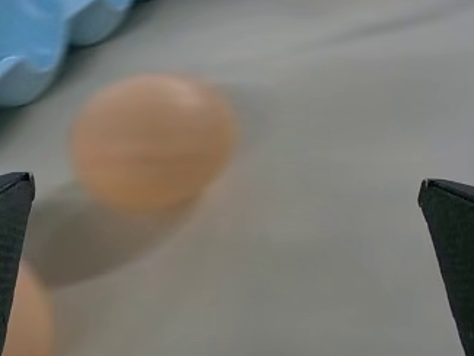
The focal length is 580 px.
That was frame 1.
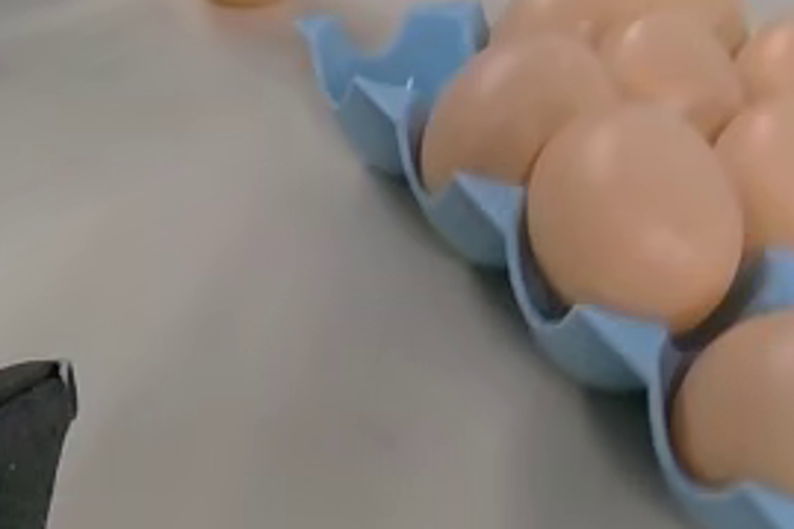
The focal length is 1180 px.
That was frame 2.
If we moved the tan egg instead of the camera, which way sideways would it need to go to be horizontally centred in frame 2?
Left
